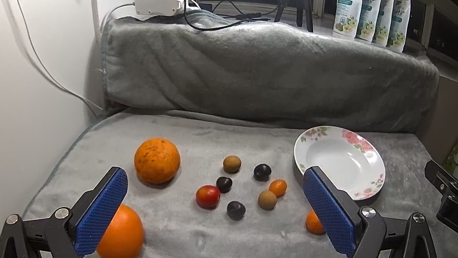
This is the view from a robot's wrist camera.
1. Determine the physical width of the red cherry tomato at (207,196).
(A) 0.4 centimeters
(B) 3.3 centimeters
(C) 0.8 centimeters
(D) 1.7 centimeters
B
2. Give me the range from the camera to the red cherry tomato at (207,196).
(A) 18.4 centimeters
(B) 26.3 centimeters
B
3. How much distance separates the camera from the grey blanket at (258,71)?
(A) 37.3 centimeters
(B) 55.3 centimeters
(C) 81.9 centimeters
A
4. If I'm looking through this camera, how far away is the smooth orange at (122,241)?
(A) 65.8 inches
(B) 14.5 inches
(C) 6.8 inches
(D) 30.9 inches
C
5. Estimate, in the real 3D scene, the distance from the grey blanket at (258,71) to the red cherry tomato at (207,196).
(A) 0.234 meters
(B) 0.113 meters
A
